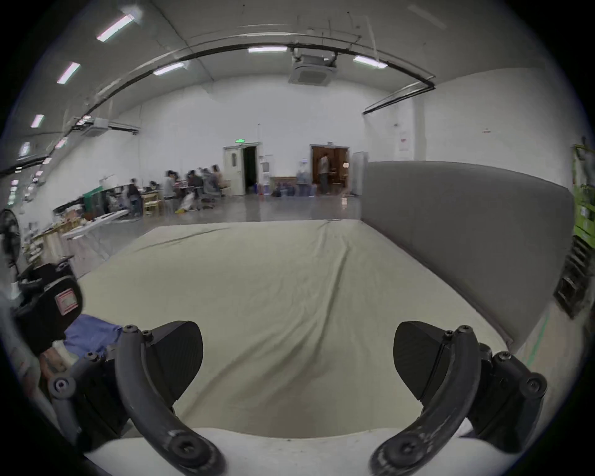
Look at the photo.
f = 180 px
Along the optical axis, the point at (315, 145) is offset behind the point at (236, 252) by 18.2 feet.
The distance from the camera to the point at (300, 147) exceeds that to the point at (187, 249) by 18.0 feet.
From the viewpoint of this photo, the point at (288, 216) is 12.2 feet away.
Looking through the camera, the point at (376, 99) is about 18.9 feet away.
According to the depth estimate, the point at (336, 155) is 23.1 feet from the camera.
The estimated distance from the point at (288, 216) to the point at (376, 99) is 23.6 feet.
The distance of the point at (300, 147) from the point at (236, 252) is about 21.8 feet.
